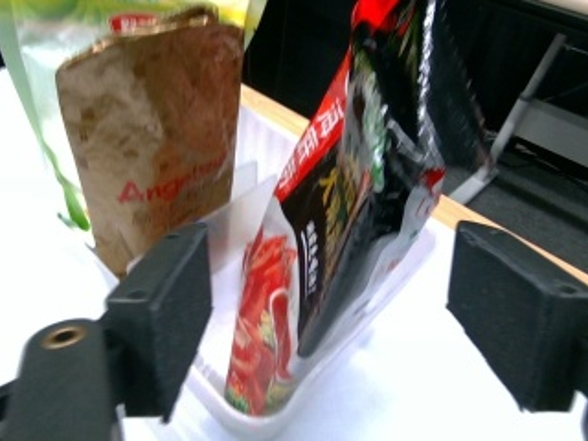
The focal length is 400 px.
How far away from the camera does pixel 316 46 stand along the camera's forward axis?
150.9 cm

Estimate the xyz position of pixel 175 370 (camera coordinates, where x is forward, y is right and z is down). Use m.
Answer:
(0.074, -0.022, 0.028)

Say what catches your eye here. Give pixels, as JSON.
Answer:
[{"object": "red-and-black packet", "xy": [348, 212]}]

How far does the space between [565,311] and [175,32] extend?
0.163 m

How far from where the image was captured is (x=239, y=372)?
208 millimetres

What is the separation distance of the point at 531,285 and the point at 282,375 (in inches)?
4.36

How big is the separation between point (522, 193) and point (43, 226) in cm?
177.8

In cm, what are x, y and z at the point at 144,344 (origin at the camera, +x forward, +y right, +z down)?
(6.7, -2.5, 2.1)

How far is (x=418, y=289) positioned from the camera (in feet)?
1.022

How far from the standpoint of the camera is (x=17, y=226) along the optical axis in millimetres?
301

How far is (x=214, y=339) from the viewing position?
0.258 m

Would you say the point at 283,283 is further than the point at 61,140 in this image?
No

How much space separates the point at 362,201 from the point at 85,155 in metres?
0.136

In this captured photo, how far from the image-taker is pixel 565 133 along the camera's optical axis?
1.413m

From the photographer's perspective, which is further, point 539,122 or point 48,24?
point 539,122

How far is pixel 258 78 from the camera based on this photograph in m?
1.615

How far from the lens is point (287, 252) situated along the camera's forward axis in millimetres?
196

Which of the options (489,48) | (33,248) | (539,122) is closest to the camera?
(33,248)
